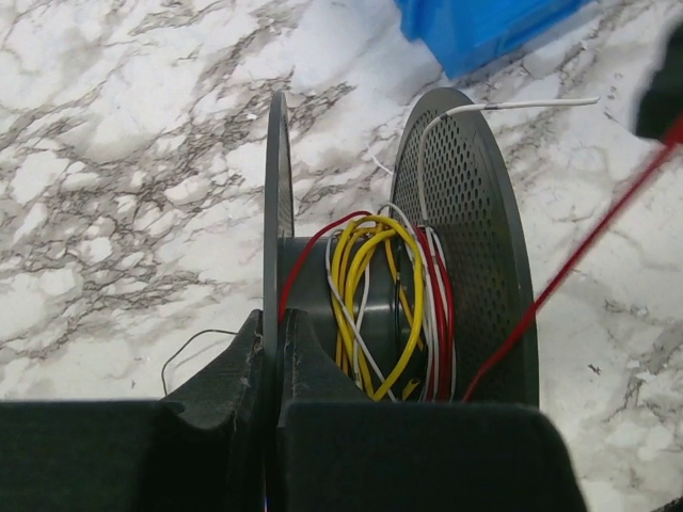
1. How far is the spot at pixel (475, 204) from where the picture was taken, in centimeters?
The camera is 14.8 centimeters from the spot at pixel (475, 204).
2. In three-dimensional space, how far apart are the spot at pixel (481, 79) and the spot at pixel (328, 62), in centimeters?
Estimated: 12.9 centimeters.
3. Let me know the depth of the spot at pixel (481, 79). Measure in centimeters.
The depth is 39.1 centimeters.
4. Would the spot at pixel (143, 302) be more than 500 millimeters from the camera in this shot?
no
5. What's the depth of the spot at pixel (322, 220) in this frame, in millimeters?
About 372 millimeters from the camera.
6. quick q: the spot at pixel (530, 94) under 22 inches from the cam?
yes
